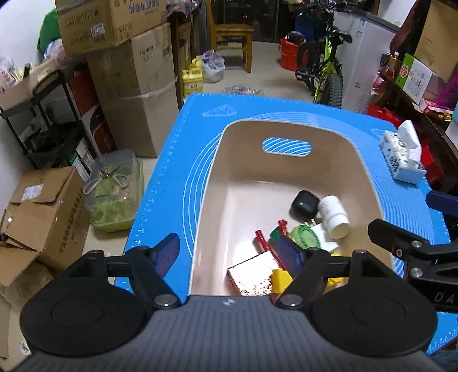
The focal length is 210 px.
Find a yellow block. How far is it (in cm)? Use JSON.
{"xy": [280, 279], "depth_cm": 22.4}
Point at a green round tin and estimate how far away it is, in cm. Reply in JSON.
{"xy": [304, 236], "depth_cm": 26.1}
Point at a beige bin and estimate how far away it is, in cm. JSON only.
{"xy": [286, 128], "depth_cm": 31.2}
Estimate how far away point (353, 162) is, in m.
0.278
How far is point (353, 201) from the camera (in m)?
0.276
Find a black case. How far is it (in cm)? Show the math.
Position in the image: (304, 201)
Opposite edges: (294, 198), (317, 212)
Size in the image = sqrt((317 - 294)**2 + (212 - 198)**2) = 27 px
Real size ~ 4.4 cm
Distance from the camera = focal length * real size / size in the image = 210 * 4.4 / 27 = 34.2 cm
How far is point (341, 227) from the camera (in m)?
0.266
